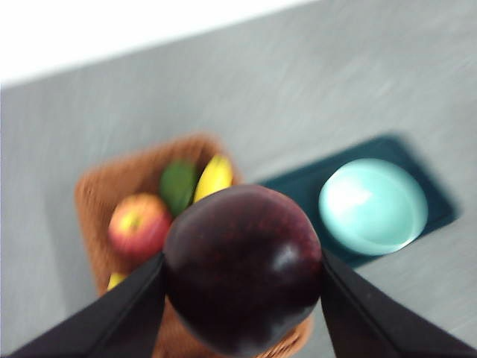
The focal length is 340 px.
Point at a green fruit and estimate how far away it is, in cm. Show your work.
Pixel: (179, 187)
Edges: (169, 211), (184, 160)
Size in pixels = sqrt((184 - 169)**2 + (211 - 160)**2) = 53 px
Actual size ~ 7.2 cm
Depth = focal length * actual size / size in pixels = 340 * 7.2 / 53 = 46.2 cm
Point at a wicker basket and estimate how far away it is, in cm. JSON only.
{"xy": [98, 201], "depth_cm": 43.0}
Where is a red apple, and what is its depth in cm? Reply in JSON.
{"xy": [139, 224], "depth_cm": 38.7}
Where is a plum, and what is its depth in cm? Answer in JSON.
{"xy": [241, 280], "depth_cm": 9.2}
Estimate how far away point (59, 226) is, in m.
0.466
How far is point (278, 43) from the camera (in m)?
0.644
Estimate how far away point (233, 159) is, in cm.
51.9
